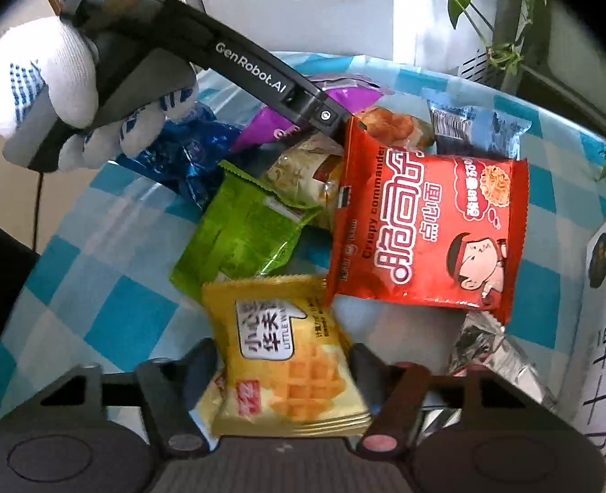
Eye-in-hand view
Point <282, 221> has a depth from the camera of 6.9 inches.
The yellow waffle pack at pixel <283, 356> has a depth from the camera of 4.8 inches.
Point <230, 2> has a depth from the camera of 19.6 inches.
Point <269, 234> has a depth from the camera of 6.9 inches.
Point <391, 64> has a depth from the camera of 13.3 inches.
